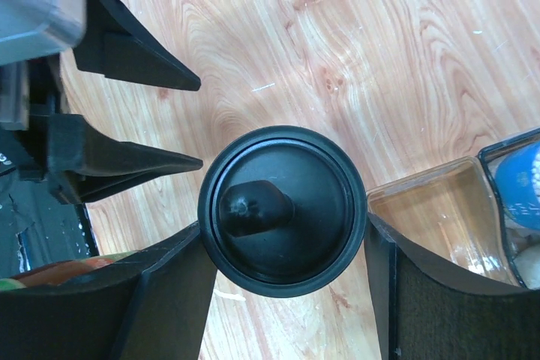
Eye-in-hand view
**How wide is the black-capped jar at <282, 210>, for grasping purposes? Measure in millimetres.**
60 millimetres

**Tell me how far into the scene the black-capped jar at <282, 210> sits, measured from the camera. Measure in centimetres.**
9.2 centimetres

